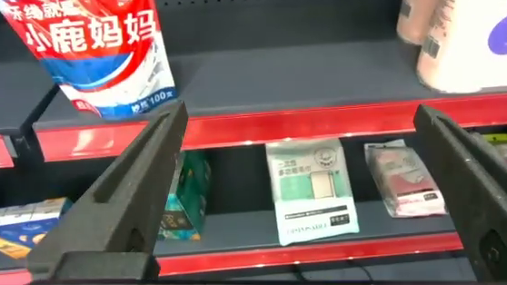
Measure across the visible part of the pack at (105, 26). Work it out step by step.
Physical span ≈ 13.6 cm
Edges: (27, 45), (156, 14)
Span in the image = √((156 − 27)² + (45 − 14)²) = 133 px
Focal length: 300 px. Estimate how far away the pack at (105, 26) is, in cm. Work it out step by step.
Distance = focal length × physical span ÷ span in the image = 300 × 13.6 ÷ 133 = 30.7 cm
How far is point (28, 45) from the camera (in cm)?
30.7
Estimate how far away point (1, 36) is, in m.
0.49
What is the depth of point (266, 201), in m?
0.70
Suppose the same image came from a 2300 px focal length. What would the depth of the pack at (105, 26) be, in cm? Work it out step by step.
Distance = focal length × physical span ÷ span in the image = 2300 × 13.6 ÷ 133 = 235.2 cm
